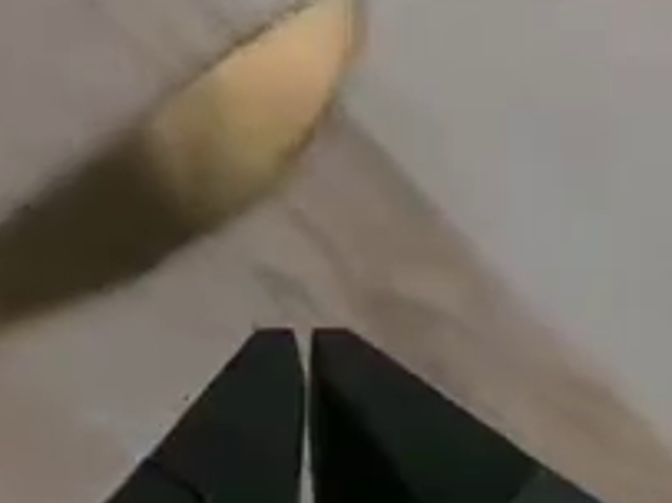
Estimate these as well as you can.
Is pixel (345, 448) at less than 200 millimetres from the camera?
yes

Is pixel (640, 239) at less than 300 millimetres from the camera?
yes

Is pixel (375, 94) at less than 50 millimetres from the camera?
no

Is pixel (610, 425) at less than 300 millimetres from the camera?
yes

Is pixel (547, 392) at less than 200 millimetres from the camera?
yes

